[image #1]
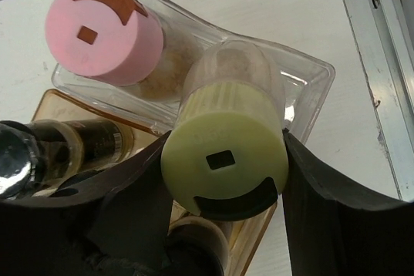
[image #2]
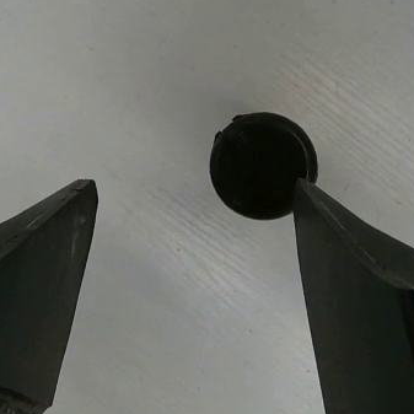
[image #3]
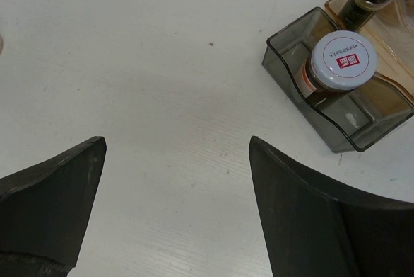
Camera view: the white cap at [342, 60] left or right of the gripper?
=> right
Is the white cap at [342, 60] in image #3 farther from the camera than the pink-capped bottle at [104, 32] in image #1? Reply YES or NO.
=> YES
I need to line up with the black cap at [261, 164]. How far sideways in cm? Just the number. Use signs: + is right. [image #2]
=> 2.4
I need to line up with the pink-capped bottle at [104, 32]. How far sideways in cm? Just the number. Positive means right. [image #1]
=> -5.8
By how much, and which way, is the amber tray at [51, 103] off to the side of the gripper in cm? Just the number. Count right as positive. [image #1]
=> -11.5
